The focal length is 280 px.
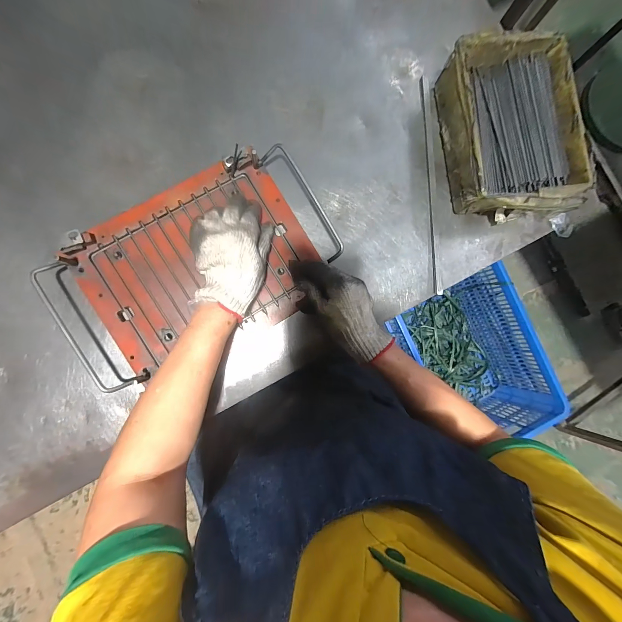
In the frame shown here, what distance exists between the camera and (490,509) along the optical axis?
0.20m

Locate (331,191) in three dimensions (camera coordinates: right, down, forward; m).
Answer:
(0.033, -0.189, 0.447)

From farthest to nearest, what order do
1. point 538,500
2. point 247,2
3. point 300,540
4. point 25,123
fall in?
point 247,2 → point 25,123 → point 538,500 → point 300,540

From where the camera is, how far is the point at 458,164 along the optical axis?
1.439ft

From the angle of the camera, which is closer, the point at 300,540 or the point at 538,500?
the point at 300,540

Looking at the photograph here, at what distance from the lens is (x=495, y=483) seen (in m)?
0.22

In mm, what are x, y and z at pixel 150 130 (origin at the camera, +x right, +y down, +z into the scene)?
(-239, -268, 421)

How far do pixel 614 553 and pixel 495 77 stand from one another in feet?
1.98

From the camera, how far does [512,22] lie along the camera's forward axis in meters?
0.61

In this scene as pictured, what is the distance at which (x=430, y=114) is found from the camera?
471mm

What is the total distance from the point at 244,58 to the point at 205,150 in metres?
0.17

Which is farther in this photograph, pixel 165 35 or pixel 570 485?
pixel 165 35

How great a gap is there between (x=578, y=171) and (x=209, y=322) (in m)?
0.57

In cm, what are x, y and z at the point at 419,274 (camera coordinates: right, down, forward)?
(17.5, -5.9, 45.5)

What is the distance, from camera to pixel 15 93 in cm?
42.0

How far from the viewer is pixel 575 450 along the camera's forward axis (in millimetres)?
1205

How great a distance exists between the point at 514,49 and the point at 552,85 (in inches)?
3.37

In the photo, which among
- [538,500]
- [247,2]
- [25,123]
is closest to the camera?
[538,500]

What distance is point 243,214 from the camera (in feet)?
1.20

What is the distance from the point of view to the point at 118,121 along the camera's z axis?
426 millimetres

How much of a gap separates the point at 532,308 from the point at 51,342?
5.203 ft

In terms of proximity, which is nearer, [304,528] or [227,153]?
[304,528]

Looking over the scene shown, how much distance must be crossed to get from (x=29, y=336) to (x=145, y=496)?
0.31 m
